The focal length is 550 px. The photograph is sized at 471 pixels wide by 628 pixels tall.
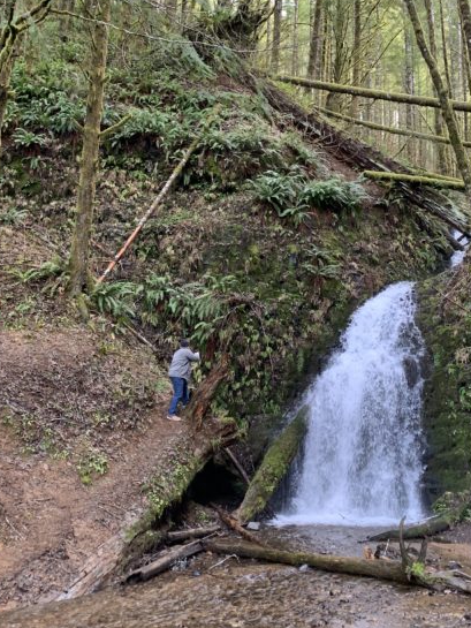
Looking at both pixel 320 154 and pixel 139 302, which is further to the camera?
pixel 320 154

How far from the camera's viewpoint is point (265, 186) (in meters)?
12.6

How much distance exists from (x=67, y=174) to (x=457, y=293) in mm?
9009

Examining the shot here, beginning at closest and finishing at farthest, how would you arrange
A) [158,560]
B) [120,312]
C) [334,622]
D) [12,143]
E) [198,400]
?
[334,622] < [158,560] < [198,400] < [120,312] < [12,143]

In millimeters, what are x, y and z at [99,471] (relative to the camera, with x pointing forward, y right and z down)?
(7410, -1781, 2059)

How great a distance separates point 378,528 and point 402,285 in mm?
5981

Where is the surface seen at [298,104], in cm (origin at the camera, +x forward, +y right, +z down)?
(1599, 188, -622)

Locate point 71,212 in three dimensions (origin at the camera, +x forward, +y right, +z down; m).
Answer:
(12.47, -3.72, -2.31)

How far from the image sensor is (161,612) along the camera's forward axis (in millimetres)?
5164

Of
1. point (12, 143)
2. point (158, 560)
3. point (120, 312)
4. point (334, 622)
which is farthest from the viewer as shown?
point (12, 143)

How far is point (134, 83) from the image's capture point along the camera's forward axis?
14929 mm

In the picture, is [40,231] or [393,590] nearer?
[393,590]

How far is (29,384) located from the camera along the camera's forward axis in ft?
26.5

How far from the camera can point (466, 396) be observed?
9003 millimetres

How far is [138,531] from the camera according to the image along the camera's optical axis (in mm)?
6781

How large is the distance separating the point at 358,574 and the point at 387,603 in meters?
0.77

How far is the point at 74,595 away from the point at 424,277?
10593 mm

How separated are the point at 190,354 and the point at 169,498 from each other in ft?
7.93

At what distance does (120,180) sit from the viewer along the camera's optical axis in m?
13.2

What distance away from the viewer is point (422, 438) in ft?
30.7

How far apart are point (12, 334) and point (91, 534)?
3.97m

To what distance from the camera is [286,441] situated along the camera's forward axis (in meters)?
9.56

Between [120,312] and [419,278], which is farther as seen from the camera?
[419,278]
